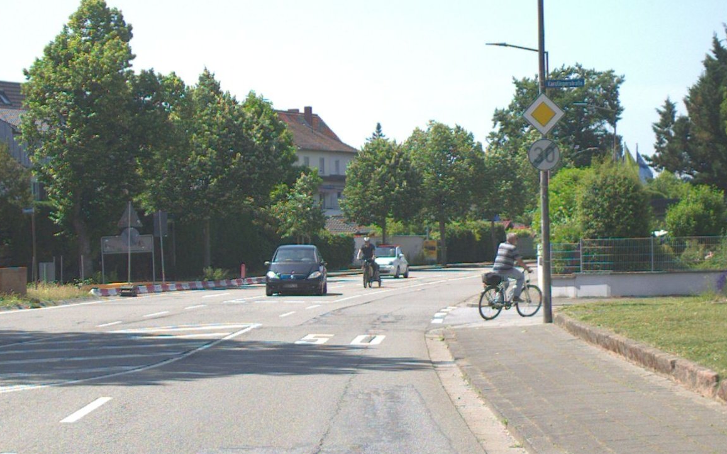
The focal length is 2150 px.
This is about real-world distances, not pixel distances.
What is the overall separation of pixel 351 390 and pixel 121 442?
679 cm

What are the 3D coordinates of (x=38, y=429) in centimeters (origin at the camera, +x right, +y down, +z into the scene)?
(-271, 167, 1787)

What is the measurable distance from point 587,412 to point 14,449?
16.9 feet

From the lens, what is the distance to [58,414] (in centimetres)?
1941

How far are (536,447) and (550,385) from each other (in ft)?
19.0

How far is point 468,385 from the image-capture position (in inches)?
965

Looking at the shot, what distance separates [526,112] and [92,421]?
22238 mm

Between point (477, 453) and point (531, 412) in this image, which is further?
point (531, 412)

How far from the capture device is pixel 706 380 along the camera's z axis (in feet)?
66.1

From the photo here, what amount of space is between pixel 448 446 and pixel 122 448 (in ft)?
8.20

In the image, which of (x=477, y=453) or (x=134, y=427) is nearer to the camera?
(x=477, y=453)

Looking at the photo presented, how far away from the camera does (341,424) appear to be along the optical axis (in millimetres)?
18671

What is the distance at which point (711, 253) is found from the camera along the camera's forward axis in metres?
55.9

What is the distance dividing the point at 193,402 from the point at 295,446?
16.1 feet

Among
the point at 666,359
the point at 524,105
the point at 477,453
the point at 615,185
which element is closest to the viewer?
the point at 477,453

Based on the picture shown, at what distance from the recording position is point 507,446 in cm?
1678

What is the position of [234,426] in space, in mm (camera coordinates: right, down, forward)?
(-1083, 1671, 18132)

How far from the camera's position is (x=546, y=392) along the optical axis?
21.4 m

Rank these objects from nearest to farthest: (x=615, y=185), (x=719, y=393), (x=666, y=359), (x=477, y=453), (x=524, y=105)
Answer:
(x=477, y=453)
(x=719, y=393)
(x=666, y=359)
(x=524, y=105)
(x=615, y=185)

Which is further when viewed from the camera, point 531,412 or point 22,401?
point 22,401

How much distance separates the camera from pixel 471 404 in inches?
826

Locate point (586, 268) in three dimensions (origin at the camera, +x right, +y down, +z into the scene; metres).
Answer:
(5.97, 1.10, 57.85)

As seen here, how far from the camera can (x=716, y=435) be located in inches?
621
